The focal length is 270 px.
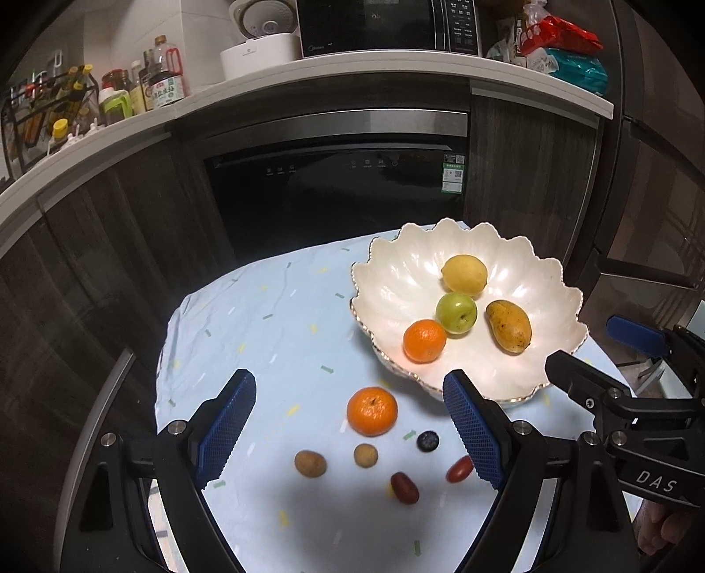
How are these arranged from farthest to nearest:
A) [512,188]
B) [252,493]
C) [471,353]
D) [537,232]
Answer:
[537,232], [512,188], [471,353], [252,493]

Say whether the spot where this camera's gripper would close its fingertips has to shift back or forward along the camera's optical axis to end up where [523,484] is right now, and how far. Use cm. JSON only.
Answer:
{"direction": "back", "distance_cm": 8.4}

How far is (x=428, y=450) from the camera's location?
21.1 centimetres

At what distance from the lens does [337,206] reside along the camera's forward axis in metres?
0.57

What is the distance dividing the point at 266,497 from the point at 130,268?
47.8 centimetres

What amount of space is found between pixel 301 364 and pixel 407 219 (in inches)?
16.25

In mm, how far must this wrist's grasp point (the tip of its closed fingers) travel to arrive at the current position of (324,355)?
180

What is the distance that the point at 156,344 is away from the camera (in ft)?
1.58

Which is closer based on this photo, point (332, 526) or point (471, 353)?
point (332, 526)

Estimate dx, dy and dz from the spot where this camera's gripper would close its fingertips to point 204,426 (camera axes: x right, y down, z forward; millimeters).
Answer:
(-46, 5, -60)

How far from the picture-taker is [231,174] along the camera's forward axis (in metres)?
0.54

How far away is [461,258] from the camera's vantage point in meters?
0.32

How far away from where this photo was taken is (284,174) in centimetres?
53.3

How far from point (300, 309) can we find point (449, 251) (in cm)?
23.0

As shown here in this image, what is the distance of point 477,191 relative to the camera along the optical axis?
0.49 m

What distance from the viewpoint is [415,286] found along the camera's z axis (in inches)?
14.25

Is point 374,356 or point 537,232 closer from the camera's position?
point 374,356

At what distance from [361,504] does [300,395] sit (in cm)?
12.9

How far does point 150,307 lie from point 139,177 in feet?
0.91

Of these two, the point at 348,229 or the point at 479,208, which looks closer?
the point at 479,208

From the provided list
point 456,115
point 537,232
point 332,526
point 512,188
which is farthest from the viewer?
point 537,232

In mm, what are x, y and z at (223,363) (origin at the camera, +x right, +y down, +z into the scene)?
(-155, 78, 301)

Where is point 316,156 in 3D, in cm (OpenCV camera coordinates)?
(-6.7, -29.2, 49.6)

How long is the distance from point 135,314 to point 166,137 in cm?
39.5

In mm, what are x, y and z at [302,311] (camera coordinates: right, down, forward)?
(-64, 17, 359)

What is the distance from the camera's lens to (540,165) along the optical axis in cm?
40.9

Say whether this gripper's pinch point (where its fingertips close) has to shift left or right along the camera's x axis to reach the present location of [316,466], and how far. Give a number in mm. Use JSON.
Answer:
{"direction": "left", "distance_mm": 28}
